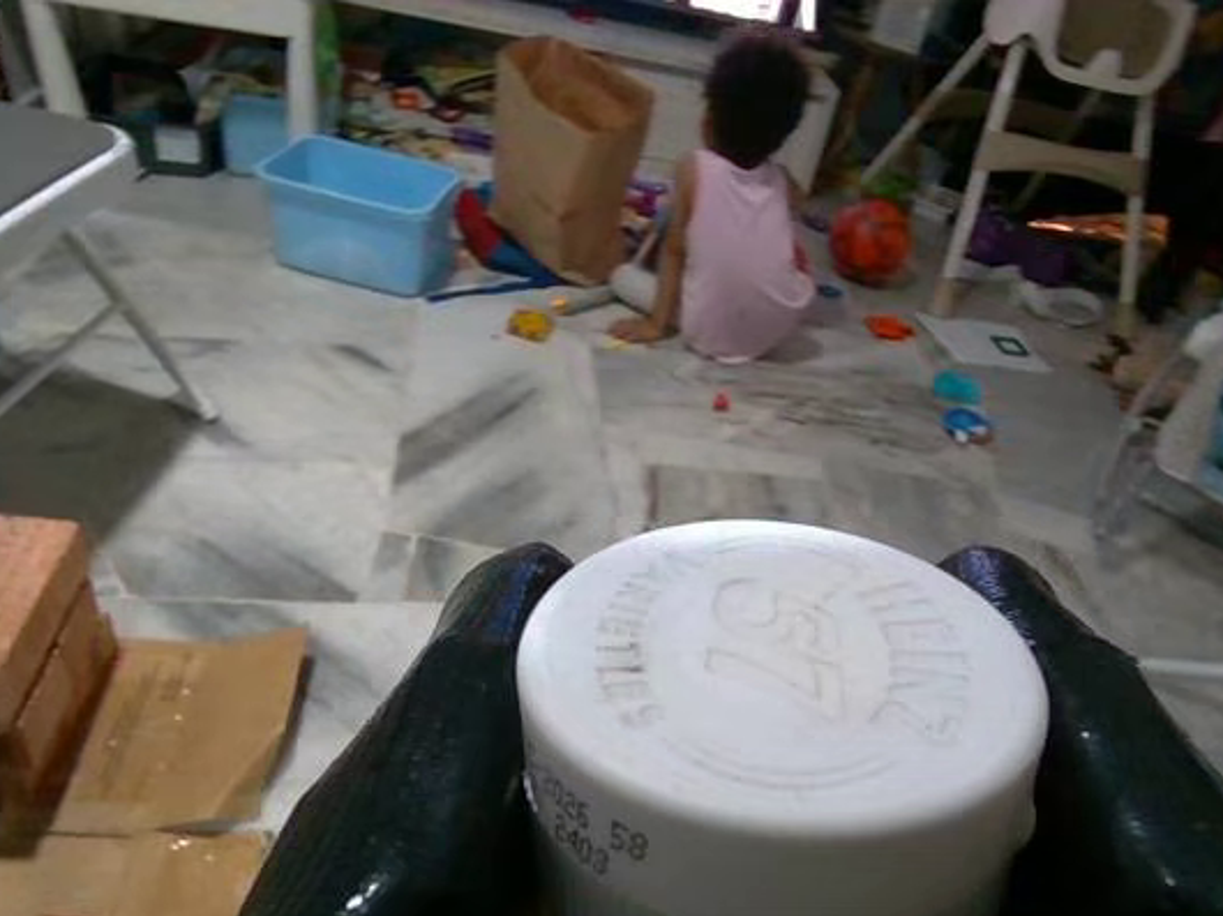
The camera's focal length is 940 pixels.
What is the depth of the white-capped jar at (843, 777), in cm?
6.3
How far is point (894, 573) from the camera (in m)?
0.07
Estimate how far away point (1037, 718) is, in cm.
6.3
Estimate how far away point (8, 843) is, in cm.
83.3
